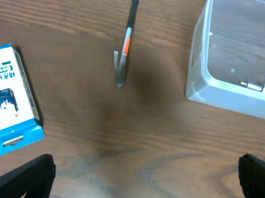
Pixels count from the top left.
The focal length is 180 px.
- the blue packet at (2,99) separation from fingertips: 250 mm
